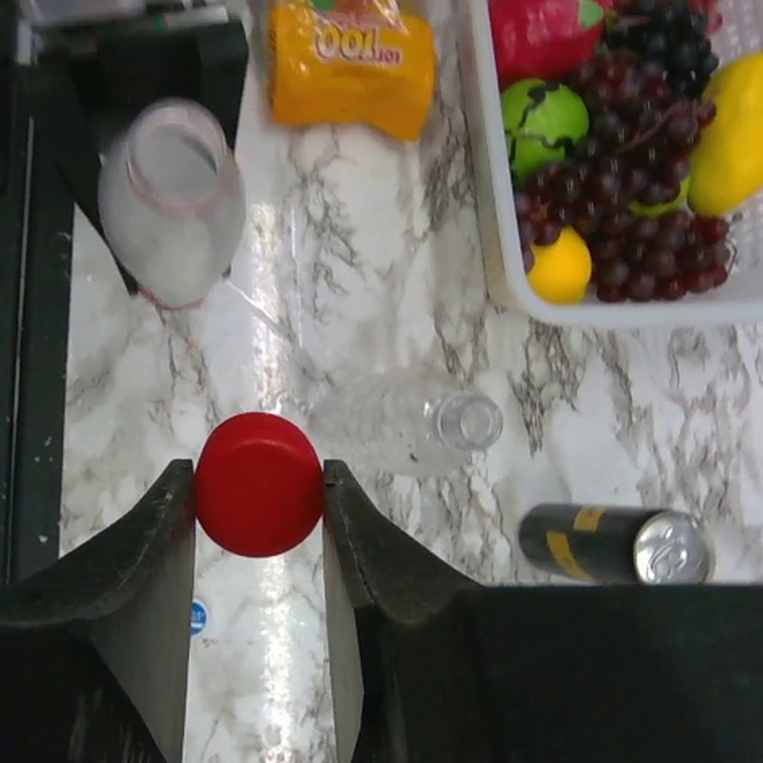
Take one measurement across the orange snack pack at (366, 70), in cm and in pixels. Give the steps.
Real span: about 12.7 cm
Edge pixels: (272, 70), (434, 70)
Apparent span = 434 - 272 = 162 px
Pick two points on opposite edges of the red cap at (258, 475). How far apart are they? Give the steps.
Real span: about 3.3 cm
Edge pixels: (258, 413), (258, 556)
Apparent span = 556 - 413 = 143 px
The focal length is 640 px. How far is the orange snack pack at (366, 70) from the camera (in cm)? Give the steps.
Distance = focal length * real span / apparent span = 640 * 12.7 / 162 = 50.2 cm
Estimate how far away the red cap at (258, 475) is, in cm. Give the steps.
Distance = focal length * real span / apparent span = 640 * 3.3 / 143 = 14.8 cm
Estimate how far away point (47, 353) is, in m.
0.48
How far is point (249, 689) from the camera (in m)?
0.47
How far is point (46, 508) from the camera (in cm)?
46.8
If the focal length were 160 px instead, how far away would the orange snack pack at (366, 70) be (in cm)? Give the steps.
Distance = focal length * real span / apparent span = 160 * 12.7 / 162 = 12.5 cm
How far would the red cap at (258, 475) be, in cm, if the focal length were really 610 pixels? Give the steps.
Distance = focal length * real span / apparent span = 610 * 3.3 / 143 = 14.1 cm
